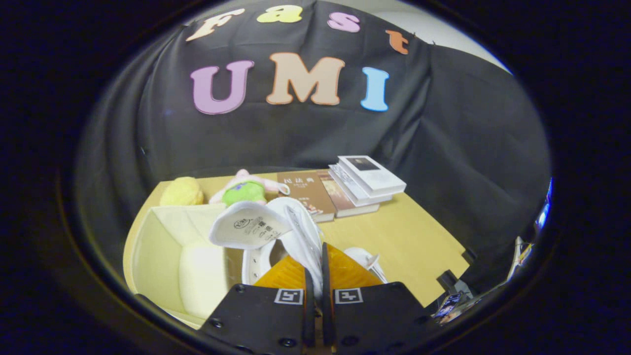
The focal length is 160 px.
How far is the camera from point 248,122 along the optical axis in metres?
0.701

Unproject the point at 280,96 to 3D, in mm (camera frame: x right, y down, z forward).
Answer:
(-187, -488, 663)

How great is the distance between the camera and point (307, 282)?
82 millimetres

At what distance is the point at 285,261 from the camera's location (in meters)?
0.111

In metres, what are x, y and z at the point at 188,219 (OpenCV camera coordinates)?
(-0.278, 0.087, 0.252)

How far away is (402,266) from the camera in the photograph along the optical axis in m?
0.350

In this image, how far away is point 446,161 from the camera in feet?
2.547

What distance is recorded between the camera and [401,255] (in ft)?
1.276

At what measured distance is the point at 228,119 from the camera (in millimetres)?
662

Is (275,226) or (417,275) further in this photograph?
(417,275)

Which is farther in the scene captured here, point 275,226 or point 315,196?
point 315,196

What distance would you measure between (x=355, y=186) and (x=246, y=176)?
14.84 inches

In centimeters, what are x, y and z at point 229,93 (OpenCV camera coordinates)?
(-43.3, -50.0, 57.6)

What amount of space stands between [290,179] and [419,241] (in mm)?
553

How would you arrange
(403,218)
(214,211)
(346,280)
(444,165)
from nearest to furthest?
(346,280) → (214,211) → (403,218) → (444,165)

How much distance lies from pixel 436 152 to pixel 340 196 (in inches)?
31.28

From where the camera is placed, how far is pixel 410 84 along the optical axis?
703mm

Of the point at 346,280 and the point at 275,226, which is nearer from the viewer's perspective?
the point at 346,280

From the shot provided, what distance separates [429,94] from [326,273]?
126.6cm

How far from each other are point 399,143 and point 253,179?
3.098ft

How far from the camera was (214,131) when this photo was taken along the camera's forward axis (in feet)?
2.206

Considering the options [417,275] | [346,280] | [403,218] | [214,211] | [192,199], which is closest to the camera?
[346,280]

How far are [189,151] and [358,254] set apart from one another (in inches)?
38.59
